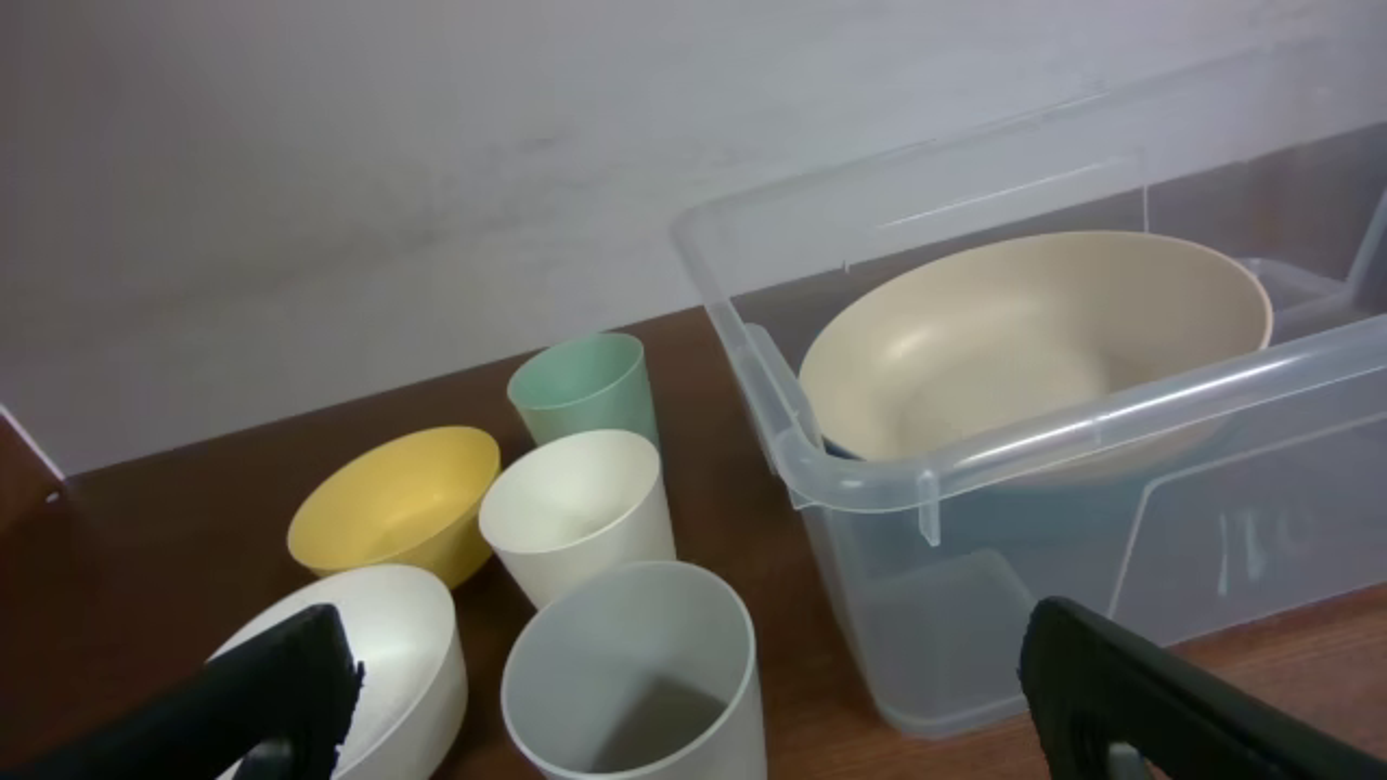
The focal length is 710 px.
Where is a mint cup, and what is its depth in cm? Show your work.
Location: (575, 369)
Edge pixels: (508, 390), (649, 390)
Apparent size = 649 - 508 = 141 px
True size: about 7.7 cm
Depth = focal length * true size / apparent size = 710 * 7.7 / 141 = 38.8 cm
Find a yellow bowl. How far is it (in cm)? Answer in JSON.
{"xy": [386, 512], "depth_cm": 43.0}
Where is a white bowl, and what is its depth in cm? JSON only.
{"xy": [393, 599], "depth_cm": 32.6}
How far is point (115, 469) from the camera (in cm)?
62.3
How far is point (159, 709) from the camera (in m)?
0.066
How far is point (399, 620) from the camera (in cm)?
32.6
